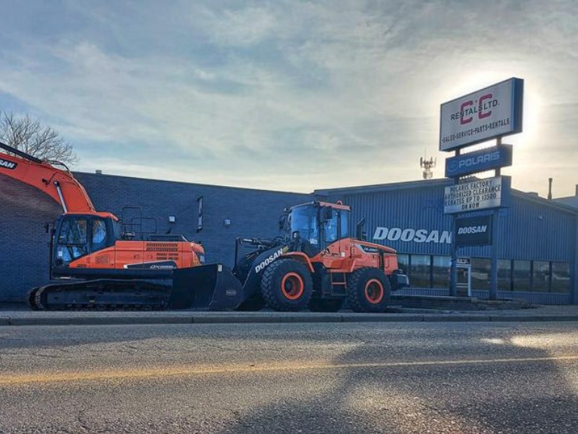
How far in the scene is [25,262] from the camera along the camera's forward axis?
68.0 ft

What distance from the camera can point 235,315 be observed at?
12782 mm

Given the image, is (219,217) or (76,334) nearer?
(76,334)

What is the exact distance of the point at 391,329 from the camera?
1154 centimetres

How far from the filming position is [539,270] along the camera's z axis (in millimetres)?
33089

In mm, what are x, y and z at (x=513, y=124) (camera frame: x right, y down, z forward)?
(8284, -3406, 21714)

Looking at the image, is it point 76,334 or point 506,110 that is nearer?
point 76,334

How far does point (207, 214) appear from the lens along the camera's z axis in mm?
24161

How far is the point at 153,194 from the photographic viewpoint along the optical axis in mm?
23110

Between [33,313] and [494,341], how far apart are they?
9.00 meters

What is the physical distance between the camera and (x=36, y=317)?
11.0 m

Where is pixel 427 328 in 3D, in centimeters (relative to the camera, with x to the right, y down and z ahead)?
(286, 231, 1203)

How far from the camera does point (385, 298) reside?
57.2 feet

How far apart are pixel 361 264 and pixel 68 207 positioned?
9.32 metres

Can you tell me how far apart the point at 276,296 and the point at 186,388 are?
32.4ft

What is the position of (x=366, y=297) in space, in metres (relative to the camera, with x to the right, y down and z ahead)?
(2.25, 2.37, 16.99)

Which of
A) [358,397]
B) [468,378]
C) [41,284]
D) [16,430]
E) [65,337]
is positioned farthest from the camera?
[41,284]

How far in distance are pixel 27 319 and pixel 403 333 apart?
7.17 metres

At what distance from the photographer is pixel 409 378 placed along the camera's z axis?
6.65 m

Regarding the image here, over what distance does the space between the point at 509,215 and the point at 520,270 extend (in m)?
3.13

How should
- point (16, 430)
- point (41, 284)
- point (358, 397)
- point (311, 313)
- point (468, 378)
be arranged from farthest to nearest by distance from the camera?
point (41, 284), point (311, 313), point (468, 378), point (358, 397), point (16, 430)

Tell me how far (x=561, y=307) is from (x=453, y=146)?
7.91 metres

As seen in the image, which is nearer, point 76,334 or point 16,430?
point 16,430
